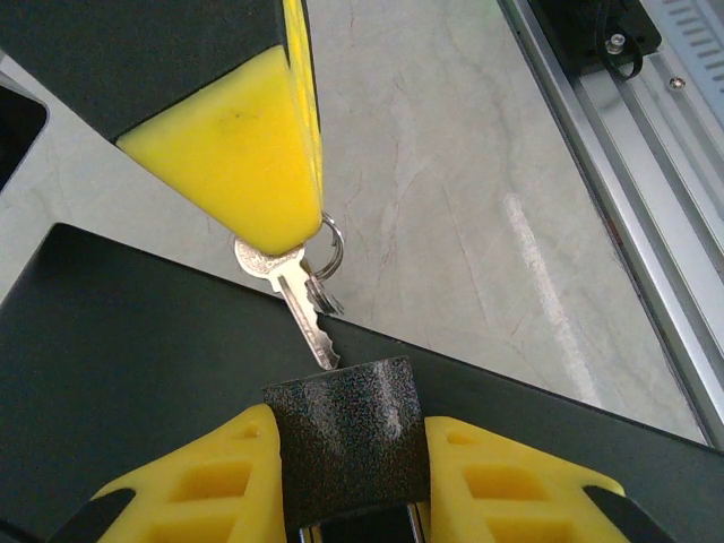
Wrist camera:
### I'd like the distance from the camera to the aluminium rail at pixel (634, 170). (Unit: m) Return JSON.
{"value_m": 0.299}

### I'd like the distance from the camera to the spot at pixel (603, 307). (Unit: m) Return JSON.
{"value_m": 0.272}

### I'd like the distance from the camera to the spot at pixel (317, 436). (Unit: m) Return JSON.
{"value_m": 0.085}

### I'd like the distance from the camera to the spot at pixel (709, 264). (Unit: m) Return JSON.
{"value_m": 0.274}

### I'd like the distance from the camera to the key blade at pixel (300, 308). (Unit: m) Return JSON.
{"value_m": 0.103}

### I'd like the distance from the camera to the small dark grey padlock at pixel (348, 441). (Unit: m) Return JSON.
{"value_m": 0.084}

